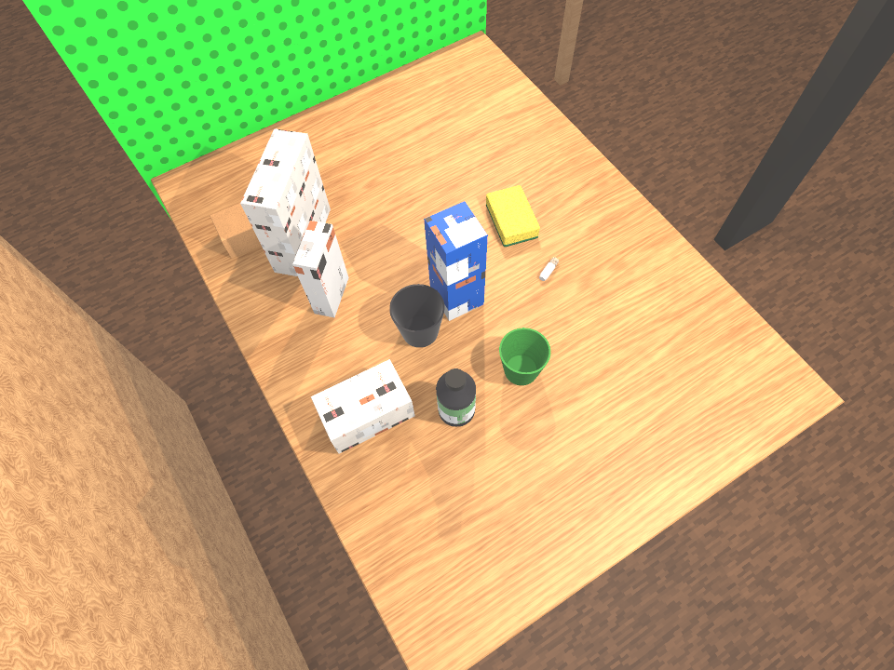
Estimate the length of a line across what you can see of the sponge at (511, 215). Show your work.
Physical size ≈ 7.5 cm
Edge pixels: (493, 223), (530, 208)
Apparent size = √((530 − 493)² + (223 − 208)²) = 40 px
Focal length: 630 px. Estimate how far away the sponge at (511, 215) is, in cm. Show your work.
Distance = focal length × physical size / apparent size = 630 × 7.5 / 40 = 118.1 cm
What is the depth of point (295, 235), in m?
1.056
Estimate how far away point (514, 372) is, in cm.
96.7
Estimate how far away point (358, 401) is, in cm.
95.2
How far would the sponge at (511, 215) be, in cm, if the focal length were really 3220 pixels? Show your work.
Distance = focal length × physical size / apparent size = 3220 × 7.5 / 40 = 603.8 cm
